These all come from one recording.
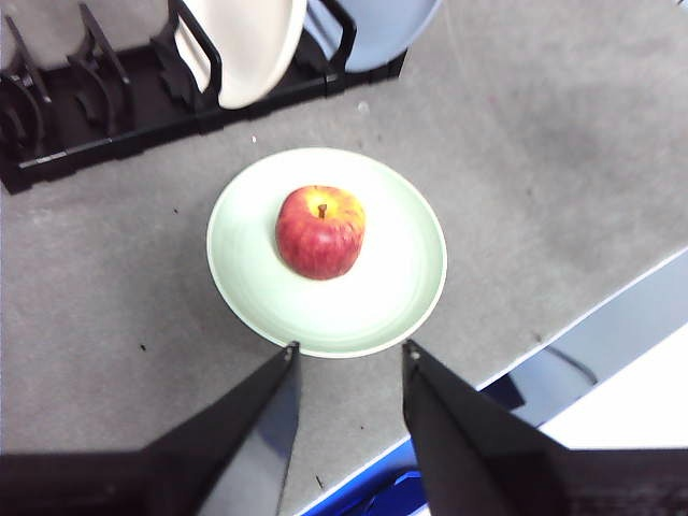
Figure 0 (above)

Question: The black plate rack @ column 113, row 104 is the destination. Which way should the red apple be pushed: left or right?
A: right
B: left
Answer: B

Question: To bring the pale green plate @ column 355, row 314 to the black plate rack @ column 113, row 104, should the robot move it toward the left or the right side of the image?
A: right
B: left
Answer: B

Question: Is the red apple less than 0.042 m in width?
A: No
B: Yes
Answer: A

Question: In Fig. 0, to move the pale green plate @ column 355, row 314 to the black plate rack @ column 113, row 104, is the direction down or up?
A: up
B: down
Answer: A

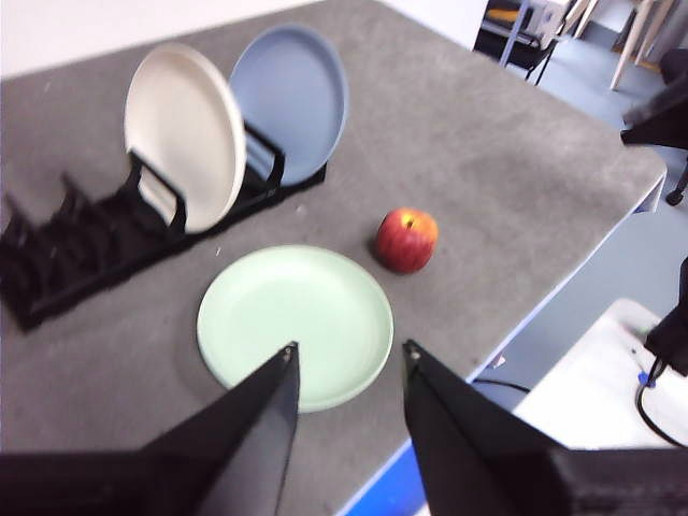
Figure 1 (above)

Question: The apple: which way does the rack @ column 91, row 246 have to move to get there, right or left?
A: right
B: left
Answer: A

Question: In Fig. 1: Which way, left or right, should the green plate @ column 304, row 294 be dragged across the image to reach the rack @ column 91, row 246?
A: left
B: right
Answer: A

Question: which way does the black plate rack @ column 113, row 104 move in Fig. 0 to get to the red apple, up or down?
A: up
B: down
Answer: B

